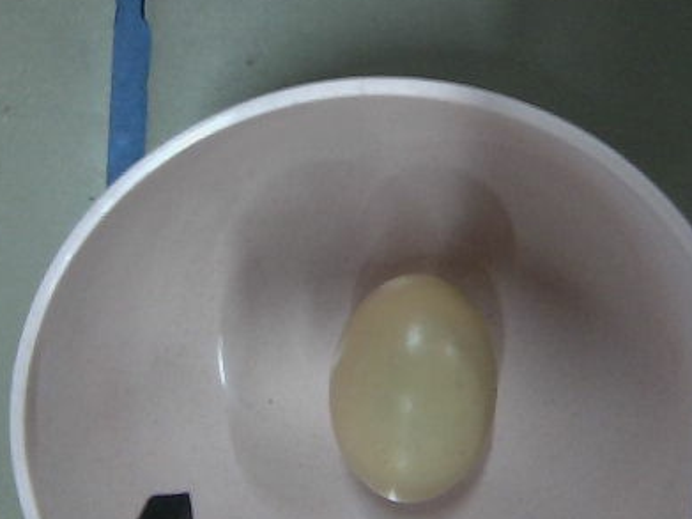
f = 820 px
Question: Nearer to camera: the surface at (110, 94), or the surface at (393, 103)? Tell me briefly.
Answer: The surface at (393, 103), I think.

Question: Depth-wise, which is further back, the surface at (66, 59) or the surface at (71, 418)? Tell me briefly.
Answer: The more distant is the surface at (66, 59).

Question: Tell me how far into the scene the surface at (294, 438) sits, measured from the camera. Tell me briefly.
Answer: 23.3 cm.

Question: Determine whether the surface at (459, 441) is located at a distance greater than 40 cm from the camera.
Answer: No

